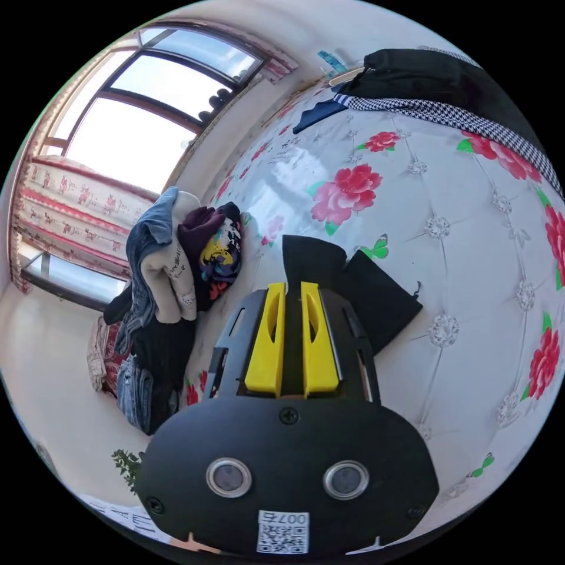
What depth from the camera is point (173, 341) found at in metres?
0.573

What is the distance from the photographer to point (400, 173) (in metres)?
0.206

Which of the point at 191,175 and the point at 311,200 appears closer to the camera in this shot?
the point at 311,200

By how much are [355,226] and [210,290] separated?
45.0 centimetres

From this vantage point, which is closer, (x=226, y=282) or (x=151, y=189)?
(x=226, y=282)

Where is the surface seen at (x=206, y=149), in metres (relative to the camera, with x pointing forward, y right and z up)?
(1.132, -0.702, 1.288)

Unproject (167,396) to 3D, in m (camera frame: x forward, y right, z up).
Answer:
(0.616, -0.585, -0.558)

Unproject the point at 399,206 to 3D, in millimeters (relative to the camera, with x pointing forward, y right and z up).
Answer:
(202, 183, 126)

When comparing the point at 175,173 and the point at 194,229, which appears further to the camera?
the point at 175,173

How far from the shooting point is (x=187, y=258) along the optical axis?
390mm

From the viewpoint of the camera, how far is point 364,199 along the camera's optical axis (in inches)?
9.89

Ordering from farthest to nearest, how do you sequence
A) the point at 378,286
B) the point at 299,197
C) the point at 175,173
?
the point at 175,173 → the point at 299,197 → the point at 378,286

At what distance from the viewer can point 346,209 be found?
0.902 feet

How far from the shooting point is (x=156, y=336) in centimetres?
51.9

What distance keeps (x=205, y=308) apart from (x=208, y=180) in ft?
4.677

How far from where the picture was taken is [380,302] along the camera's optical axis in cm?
19.2

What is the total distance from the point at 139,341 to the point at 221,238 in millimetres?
528

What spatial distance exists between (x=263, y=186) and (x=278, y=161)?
0.136m

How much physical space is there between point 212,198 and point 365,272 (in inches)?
57.36

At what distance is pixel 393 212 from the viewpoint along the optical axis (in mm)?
208

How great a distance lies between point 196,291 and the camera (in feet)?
1.570

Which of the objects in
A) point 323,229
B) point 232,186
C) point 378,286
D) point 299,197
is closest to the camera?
point 378,286

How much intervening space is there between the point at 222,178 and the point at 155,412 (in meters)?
1.812
